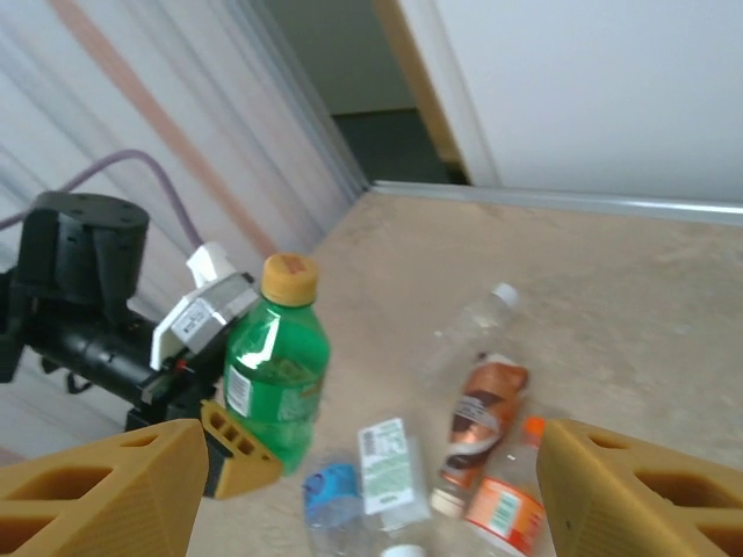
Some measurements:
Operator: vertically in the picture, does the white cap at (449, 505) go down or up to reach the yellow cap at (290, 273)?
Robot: up
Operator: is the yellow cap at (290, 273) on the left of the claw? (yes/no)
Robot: yes
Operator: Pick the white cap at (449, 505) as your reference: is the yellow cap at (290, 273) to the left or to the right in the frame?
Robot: left
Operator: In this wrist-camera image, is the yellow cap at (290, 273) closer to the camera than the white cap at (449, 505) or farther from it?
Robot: closer
